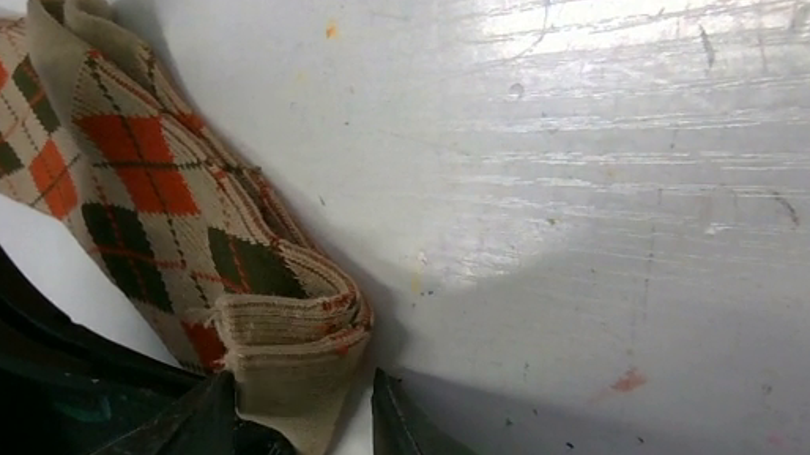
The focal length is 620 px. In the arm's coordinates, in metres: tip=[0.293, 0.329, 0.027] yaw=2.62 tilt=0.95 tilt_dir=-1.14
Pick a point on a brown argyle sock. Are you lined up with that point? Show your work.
Brown argyle sock: at (95, 99)
Going straight down, the gripper lands at: (308, 386)
Gap right in the picture ≈ -0.086 m
Gap up in the picture ≈ 0.064 m
Picture right, in the arm's axes = (cos(yaw), sin(yaw)) = (cos(2.62), sin(2.62)) = (-0.867, 0.498)
Picture up, in the arm's axes = (-sin(yaw), cos(yaw)) = (-0.498, -0.867)
Move = gap right × picture right + gap up × picture up = -0.086 × (-0.867, 0.498) + 0.064 × (-0.498, -0.867) = (0.043, -0.098) m
Goal = tip + move = (0.293, 0.329) + (0.043, -0.098) = (0.336, 0.231) m
Distance to move = √(0.043² + (-0.098)²) = 0.107 m
Lined up (within 0.02 m)? 0.107 ≥ 0.02, so no
